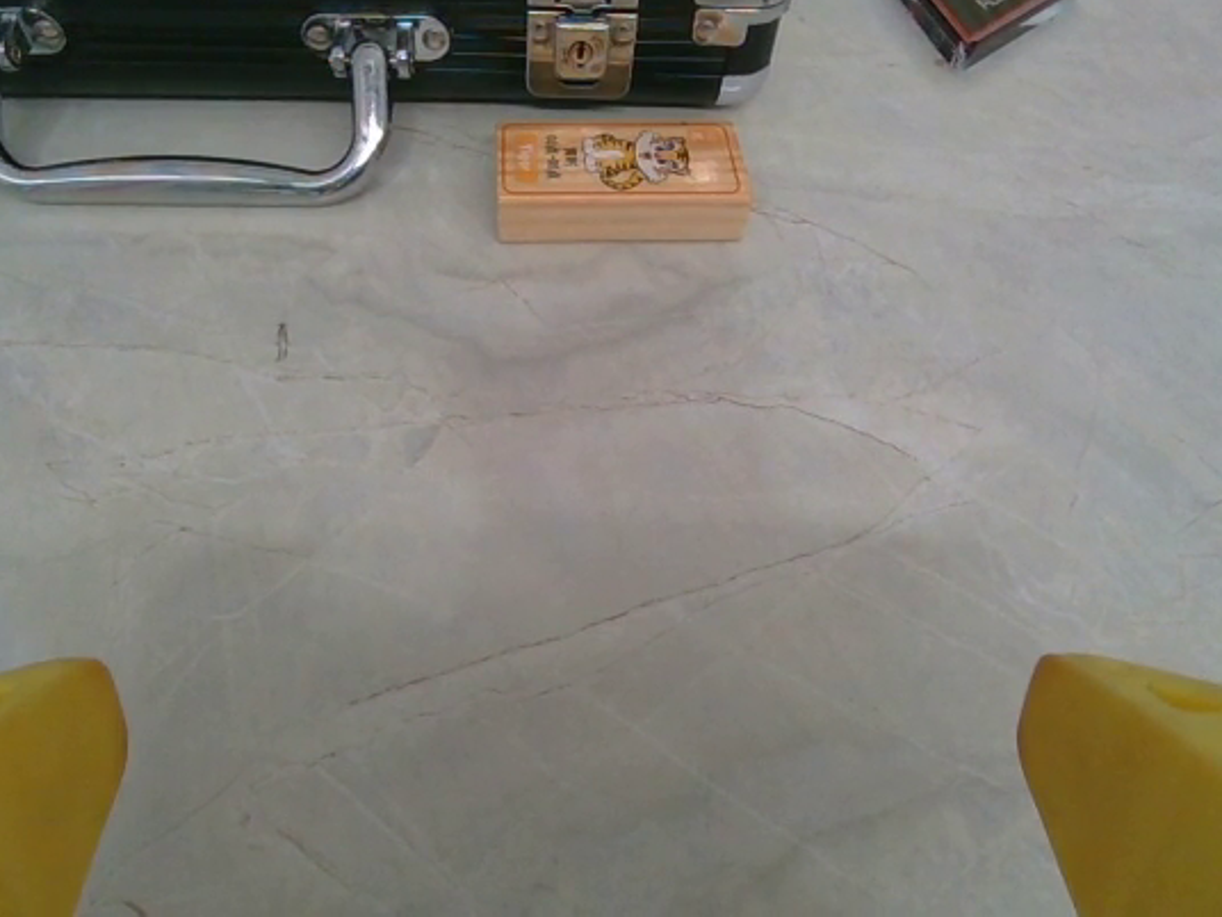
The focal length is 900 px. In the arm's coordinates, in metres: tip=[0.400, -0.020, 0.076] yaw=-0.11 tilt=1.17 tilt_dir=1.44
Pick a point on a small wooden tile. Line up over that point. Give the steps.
Small wooden tile: pixel (621, 179)
Going straight down, the gripper lands at: (548, 848)
Error right in the picture ≈ 0.016 m
Error up in the picture ≈ 0.140 m
Picture right, in the arm's axes = (cos(yaw), sin(yaw)) = (cos(-0.11), sin(-0.11)) = (0.994, -0.110)
Picture up, in the arm's axes = (-sin(yaw), cos(yaw)) = (0.110, 0.994)
Move = error right * picture right + error up * picture up = 0.016 * (0.994, -0.110) + 0.140 * (0.110, 0.994) = (0.031, 0.137) m
Target = tip + move = (0.400, -0.020) + (0.031, 0.137) = (0.431, 0.117) m
Distance to move = sqrt(0.031^2 + 0.137^2) = 0.140 m
Lined up before moving (within 0.02 m)? 0.140 >= 0.02, so no
